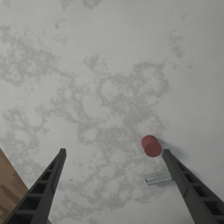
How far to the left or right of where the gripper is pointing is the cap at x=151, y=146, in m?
Probably 0.05 meters right.

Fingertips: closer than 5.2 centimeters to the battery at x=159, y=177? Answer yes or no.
No

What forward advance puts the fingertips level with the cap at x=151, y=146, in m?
Something like 0.04 meters.

